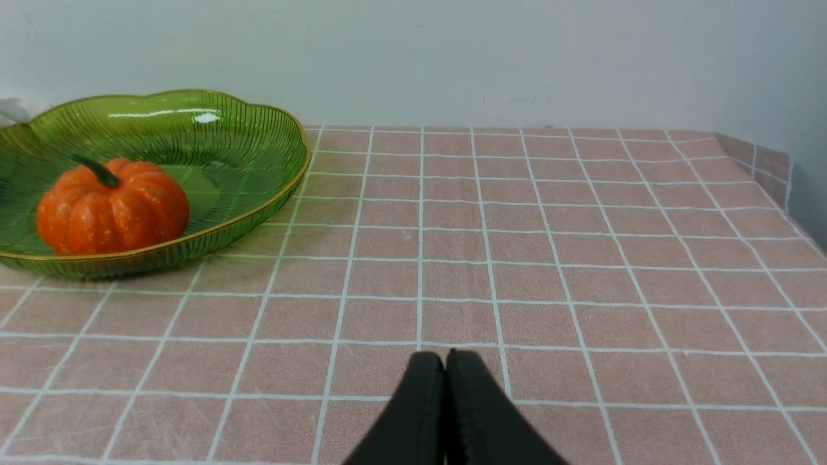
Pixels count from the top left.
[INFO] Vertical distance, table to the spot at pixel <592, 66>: 6.3 cm
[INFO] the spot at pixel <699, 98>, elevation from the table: 3.4 cm
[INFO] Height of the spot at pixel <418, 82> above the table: 4.4 cm
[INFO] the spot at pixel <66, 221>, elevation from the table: 4.4 cm
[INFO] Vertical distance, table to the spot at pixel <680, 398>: 0.0 cm
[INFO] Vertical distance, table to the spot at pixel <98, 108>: 3.6 cm
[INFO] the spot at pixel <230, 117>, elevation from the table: 3.1 cm
